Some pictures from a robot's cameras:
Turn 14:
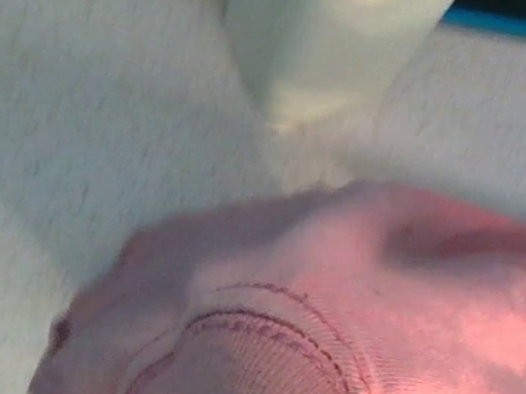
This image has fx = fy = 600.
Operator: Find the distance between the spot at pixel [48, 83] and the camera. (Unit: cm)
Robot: ~46.0 cm
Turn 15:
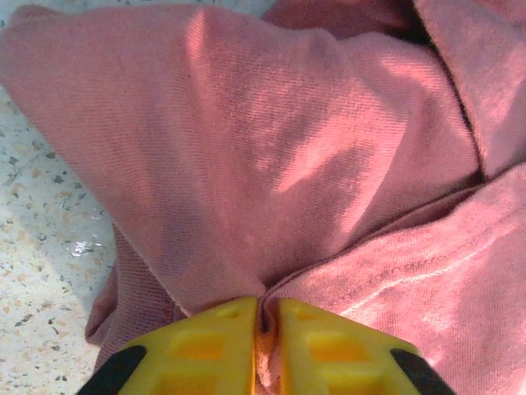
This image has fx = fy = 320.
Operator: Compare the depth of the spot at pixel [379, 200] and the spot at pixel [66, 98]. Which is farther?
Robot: the spot at pixel [379, 200]
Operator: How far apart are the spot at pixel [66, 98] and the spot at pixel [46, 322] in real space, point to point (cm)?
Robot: ~9.1 cm
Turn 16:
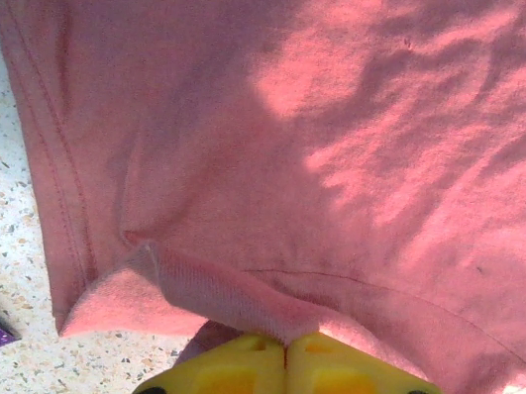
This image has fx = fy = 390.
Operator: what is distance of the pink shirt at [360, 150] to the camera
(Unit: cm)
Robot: ~16.3 cm
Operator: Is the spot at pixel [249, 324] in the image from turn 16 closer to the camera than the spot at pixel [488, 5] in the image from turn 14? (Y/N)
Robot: Y
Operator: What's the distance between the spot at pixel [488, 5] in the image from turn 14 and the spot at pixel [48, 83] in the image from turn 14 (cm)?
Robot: ~43.6 cm
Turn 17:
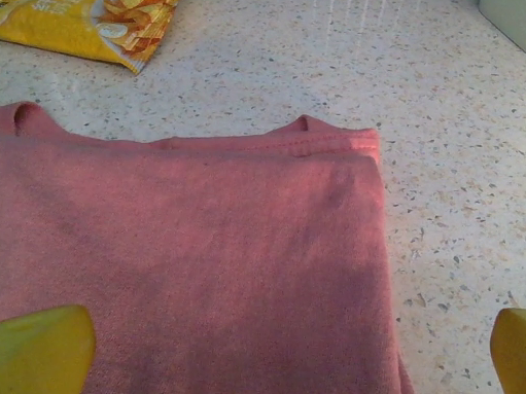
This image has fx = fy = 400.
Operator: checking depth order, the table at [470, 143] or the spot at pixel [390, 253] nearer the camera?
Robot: the spot at pixel [390, 253]
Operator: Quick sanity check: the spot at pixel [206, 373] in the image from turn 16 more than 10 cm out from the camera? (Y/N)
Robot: N
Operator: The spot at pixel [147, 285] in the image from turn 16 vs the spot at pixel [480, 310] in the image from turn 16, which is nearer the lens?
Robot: the spot at pixel [147, 285] in the image from turn 16
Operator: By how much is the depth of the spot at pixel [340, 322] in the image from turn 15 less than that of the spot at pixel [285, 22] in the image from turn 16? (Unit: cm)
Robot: 7.9 cm
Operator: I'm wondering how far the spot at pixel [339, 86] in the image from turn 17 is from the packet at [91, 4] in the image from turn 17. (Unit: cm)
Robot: ~19.2 cm
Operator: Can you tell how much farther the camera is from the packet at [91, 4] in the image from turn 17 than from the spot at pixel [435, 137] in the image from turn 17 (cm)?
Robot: ~6.2 cm
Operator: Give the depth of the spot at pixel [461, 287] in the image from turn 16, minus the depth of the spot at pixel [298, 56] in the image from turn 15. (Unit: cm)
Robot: 9.9 cm
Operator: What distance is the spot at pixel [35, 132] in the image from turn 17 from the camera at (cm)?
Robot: ~23.1 cm
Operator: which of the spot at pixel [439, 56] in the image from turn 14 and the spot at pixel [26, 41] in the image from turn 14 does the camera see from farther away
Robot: the spot at pixel [439, 56] in the image from turn 14
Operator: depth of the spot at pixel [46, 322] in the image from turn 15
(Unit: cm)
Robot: ~11.7 cm
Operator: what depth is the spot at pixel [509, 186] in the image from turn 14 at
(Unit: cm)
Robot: ~51.8 cm
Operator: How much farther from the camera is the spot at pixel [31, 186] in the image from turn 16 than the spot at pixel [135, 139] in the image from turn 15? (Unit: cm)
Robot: 9.1 cm
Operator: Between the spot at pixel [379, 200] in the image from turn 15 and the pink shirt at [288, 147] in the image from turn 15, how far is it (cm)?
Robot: ~3.7 cm
